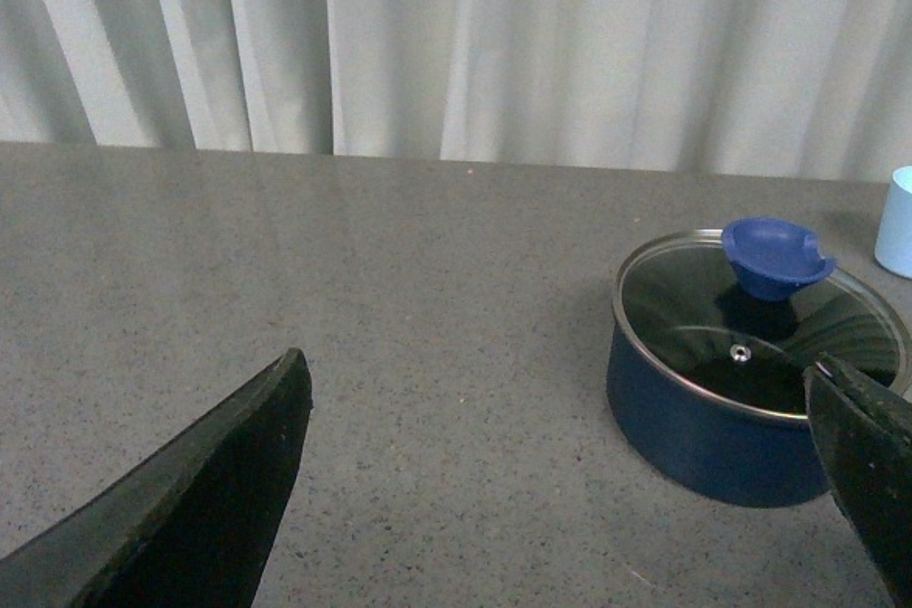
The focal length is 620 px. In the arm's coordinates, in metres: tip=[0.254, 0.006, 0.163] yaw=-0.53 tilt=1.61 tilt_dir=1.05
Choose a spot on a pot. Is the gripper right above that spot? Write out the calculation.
Pot: at (729, 428)
Spot straight below the gripper: below the picture
Offset right in the picture ≈ 0.113 m
Offset up in the picture ≈ 0.151 m
Picture right, in the arm's axes = (cos(yaw), sin(yaw)) = (cos(-0.53), sin(-0.53)) = (0.863, -0.506)
Picture up, in the arm's axes = (-sin(yaw), cos(yaw)) = (0.506, 0.863)
Move = offset right · picture right + offset up · picture up = 0.113 · (0.863, -0.506) + 0.151 · (0.506, 0.863) = (0.174, 0.073) m
New position = tip + move = (0.254, 0.006) + (0.174, 0.073) = (0.428, 0.079) m
Distance to move = √(0.174² + 0.073²) = 0.189 m
Lined up (within 0.02 m)? 0.189 ≥ 0.02, so no
